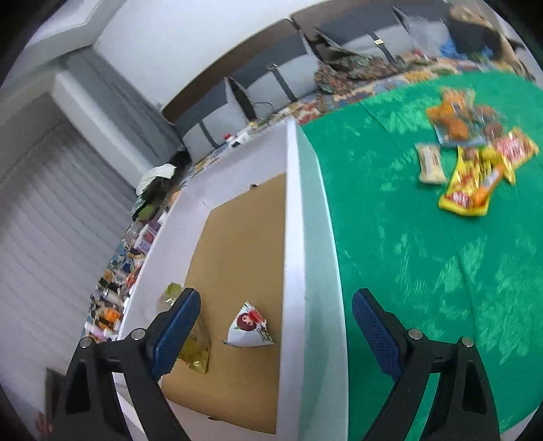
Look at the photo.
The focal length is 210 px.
The direct distance between the yellow-green wrapper at (195, 349) and pixel (223, 90) works out to 1485 mm.
From the camera's viewpoint, the closer of the yellow-green wrapper at (195, 349) and pixel (208, 103) is the yellow-green wrapper at (195, 349).
Between pixel (223, 90) and pixel (164, 108), the nearer to the camera turns out to be pixel (223, 90).
The distance from the camera to the white triangular packet at (248, 327) is 201 mm.
Seen from the camera, pixel (223, 288) lies at a depth of 313 mm.
The estimated depth of pixel (447, 199) from the camera is 182 mm.
The photo places pixel (360, 363) at a depth of 151 mm.
